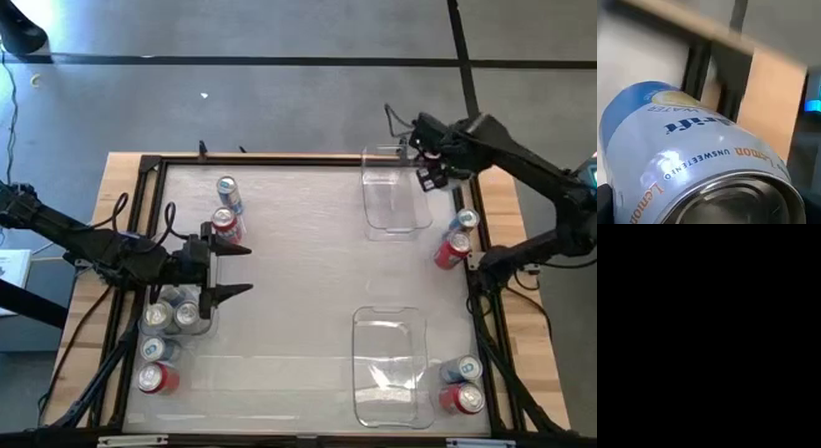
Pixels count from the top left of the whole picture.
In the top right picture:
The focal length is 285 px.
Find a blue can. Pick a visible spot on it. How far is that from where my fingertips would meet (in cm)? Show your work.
Where the fingertips would meet: at (704, 197), depth ≈ 10.9 cm
Blue can: at (694, 212), depth ≈ 8.6 cm
Ahead = object depth - fingertip depth = 8.6 - 10.9 = -2.3 cm
Right of the fingertips ≈ -0.5 cm
Down from the fingertips ≈ 0.0 cm
Distance = sqrt(ahead^2 + right^2 + down^2) = sqrt((-2.3)^2 + (-0.5)^2 + 0.0^2) = 2.4 cm
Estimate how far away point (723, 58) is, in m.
0.350
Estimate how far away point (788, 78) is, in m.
0.431
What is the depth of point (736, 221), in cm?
9.2
